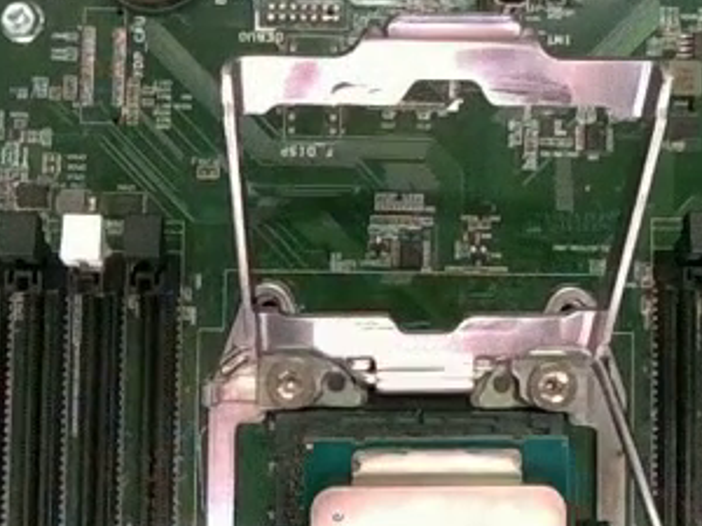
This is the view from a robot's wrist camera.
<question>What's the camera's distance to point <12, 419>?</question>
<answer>About 16.9 centimetres</answer>
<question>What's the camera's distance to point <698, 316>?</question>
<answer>About 16.9 centimetres</answer>
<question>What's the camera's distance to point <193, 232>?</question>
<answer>About 17.1 centimetres</answer>
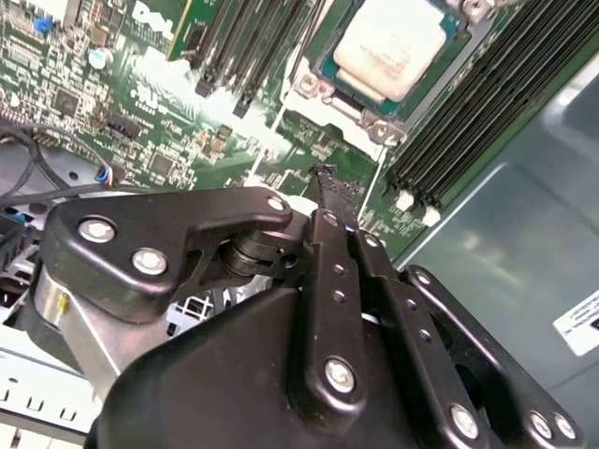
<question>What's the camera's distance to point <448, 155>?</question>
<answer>About 21.1 centimetres</answer>
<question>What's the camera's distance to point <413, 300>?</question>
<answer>About 9.8 centimetres</answer>
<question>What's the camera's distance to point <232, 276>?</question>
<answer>About 10.9 centimetres</answer>
